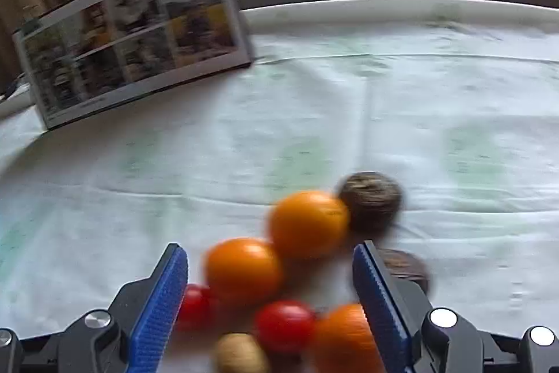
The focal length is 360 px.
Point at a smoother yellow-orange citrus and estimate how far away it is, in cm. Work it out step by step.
Pixel: (307, 224)
Endpoints: (268, 224), (348, 224)
Size in pixels = 348 - 268 = 80 px
Physical size: about 4.1 cm
Depth = focal length * physical size / size in pixels = 360 * 4.1 / 80 = 18.4 cm
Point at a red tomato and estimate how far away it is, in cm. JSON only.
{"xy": [284, 326], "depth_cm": 14.6}
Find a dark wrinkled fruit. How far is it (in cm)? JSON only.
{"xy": [371, 195], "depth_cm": 19.0}
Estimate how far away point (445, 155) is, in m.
0.223
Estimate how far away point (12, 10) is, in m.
0.683
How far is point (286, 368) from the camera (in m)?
0.150
